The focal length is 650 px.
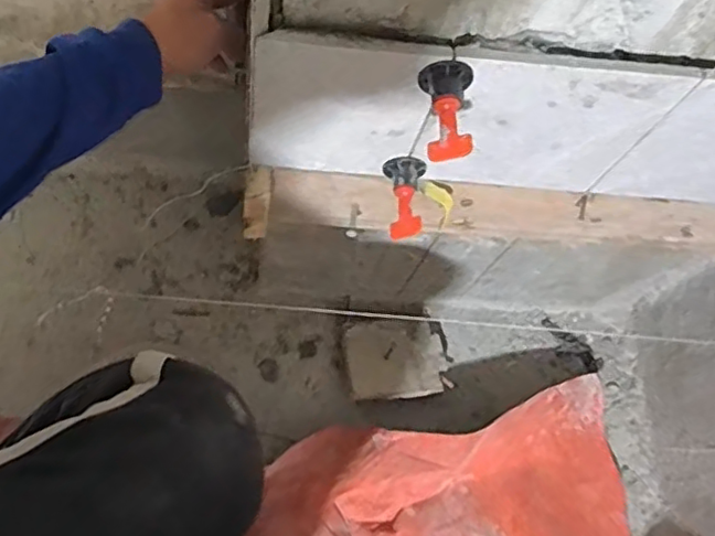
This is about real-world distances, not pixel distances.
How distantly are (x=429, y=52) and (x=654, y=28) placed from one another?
0.446 feet

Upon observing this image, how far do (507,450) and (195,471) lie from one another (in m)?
0.54

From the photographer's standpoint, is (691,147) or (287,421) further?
(287,421)

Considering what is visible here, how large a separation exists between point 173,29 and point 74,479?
298 millimetres

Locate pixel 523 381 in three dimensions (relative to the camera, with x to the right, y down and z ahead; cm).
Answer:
(20.6, 13.9, 88.2)

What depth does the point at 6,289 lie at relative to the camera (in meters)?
0.82

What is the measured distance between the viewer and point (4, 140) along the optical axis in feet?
1.21

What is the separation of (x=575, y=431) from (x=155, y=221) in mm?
607

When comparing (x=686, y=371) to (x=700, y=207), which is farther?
(x=686, y=371)

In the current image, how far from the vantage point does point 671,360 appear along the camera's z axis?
82.4 centimetres

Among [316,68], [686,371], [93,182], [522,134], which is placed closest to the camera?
[316,68]

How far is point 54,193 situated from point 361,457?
0.54 meters

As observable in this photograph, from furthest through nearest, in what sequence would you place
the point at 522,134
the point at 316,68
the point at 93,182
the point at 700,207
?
the point at 93,182 → the point at 700,207 → the point at 522,134 → the point at 316,68

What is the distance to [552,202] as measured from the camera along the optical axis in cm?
56.5

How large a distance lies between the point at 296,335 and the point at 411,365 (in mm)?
152

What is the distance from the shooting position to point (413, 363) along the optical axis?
0.83m

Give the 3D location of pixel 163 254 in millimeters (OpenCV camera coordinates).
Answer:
(-272, -20, 884)

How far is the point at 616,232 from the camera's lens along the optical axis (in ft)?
2.07

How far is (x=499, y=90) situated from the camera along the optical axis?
418 mm

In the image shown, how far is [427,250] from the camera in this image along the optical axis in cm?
71.8

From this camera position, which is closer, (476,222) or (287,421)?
(476,222)

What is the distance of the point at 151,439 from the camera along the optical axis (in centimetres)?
37.2

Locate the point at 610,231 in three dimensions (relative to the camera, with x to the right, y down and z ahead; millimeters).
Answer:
(227, -37, 626)
